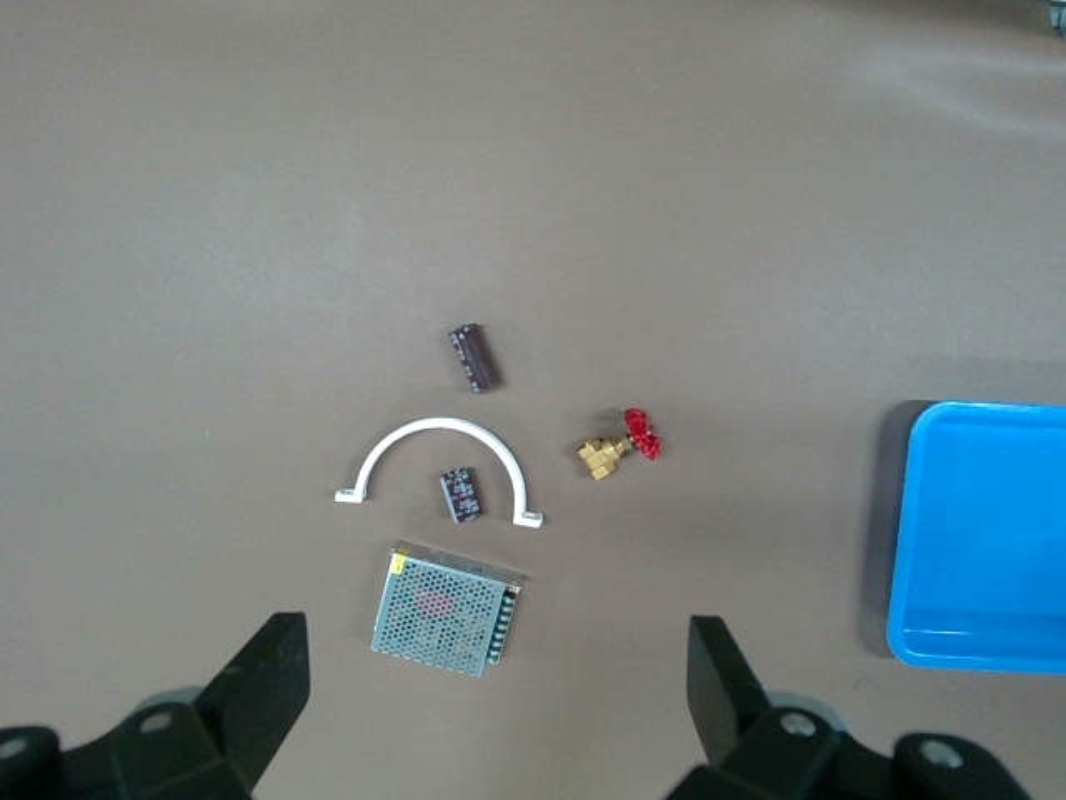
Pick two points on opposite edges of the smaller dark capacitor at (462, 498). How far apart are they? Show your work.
Real size ≈ 5.1 cm
Edges: (455, 468), (467, 520)
Size in pixels = √((467 - 455)² + (520 - 468)²) = 53 px
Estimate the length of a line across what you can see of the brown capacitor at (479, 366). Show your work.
Real size ≈ 6.7 cm
Edges: (462, 325), (490, 391)
Size in pixels = √((490 - 462)² + (391 - 325)²) = 72 px
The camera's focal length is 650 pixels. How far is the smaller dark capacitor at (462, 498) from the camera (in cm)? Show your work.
Depth = focal length · real size / size in pixels = 650 · 5.1 / 53 = 62.5 cm
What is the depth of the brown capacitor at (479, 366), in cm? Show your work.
Depth = focal length · real size / size in pixels = 650 · 6.7 / 72 = 60.5 cm
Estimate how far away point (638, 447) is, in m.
0.59
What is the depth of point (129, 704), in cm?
66.0
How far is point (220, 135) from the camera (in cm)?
60.4
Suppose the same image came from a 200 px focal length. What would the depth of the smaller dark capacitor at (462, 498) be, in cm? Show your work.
Depth = focal length · real size / size in pixels = 200 · 5.1 / 53 = 19.2 cm
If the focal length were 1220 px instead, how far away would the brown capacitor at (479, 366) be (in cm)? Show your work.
Depth = focal length · real size / size in pixels = 1220 · 6.7 / 72 = 113.5 cm
